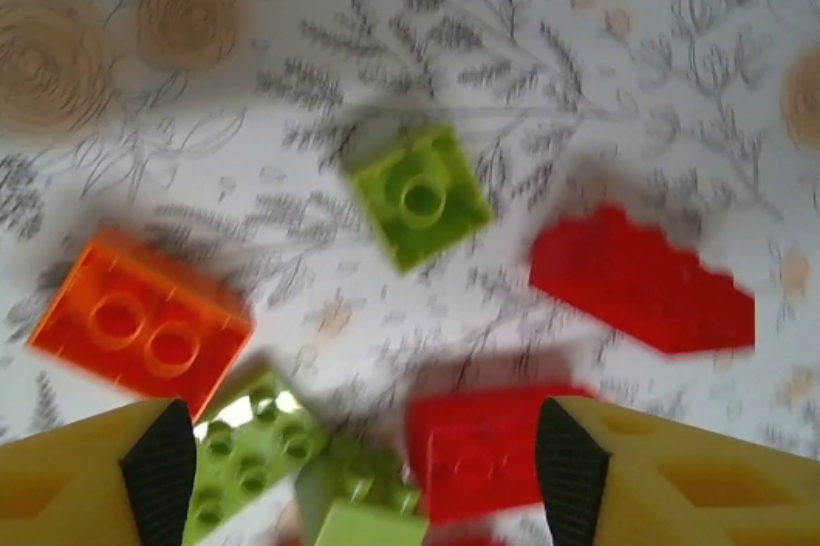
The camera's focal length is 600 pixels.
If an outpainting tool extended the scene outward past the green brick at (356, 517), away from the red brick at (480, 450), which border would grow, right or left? left
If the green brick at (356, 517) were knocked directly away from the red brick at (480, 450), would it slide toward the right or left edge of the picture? left
